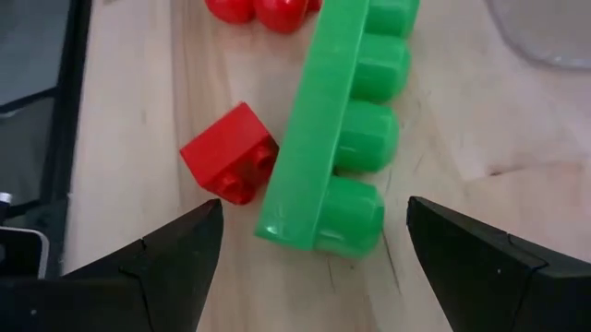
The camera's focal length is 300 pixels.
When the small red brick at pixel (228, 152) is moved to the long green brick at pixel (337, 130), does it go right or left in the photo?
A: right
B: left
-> A
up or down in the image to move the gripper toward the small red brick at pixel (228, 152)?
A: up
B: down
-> A
